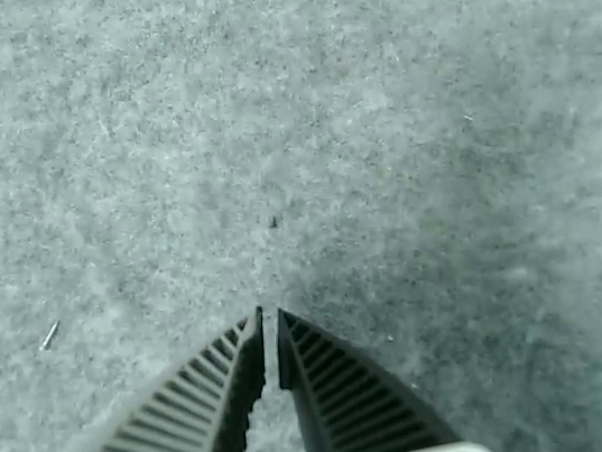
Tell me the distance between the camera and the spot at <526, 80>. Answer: Around 14.2 cm.
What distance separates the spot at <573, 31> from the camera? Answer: Roughly 14.2 cm from the viewpoint.
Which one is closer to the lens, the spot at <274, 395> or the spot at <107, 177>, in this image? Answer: The spot at <274, 395> sits closer.
